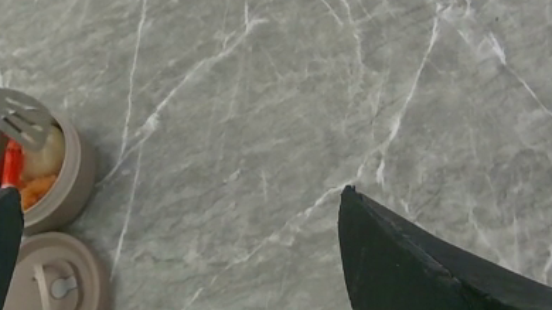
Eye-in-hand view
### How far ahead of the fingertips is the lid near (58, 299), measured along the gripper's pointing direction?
Approx. 113 mm.

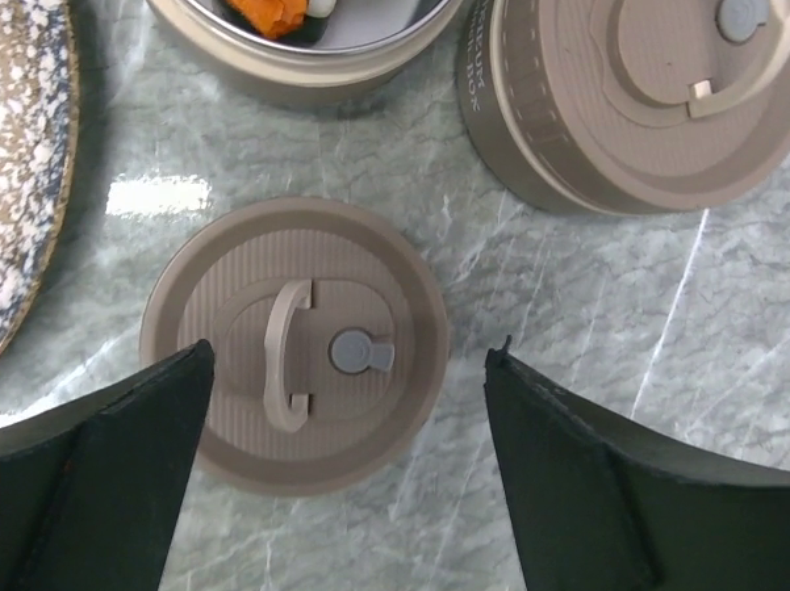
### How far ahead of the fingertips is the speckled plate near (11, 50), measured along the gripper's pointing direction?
Approx. 84 mm.

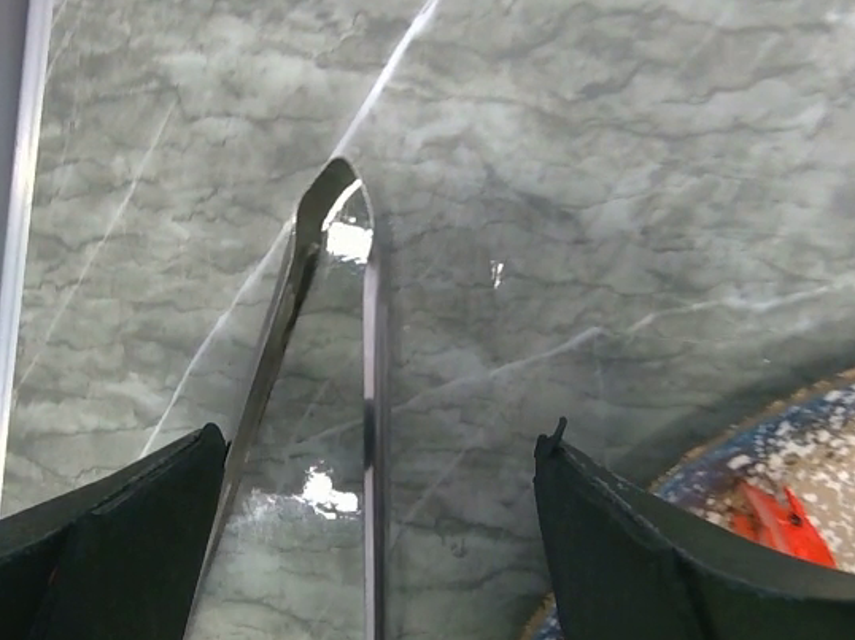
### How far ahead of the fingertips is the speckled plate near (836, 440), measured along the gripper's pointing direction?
Approx. 6 mm.

